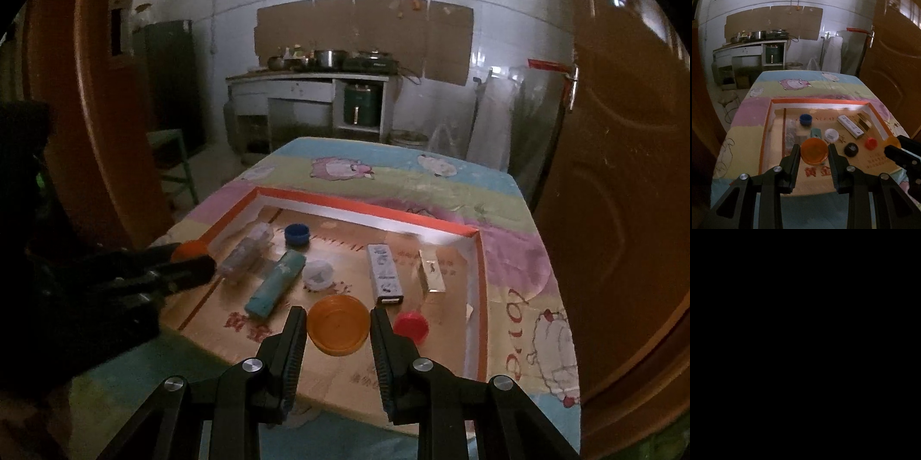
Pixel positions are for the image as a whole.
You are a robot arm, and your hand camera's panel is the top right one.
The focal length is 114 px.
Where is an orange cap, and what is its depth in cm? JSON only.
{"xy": [814, 152], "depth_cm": 11.4}
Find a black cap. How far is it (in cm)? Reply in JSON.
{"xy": [851, 149], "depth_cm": 21.5}
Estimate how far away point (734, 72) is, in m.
1.35
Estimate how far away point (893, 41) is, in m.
0.53
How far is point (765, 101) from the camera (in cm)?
32.2
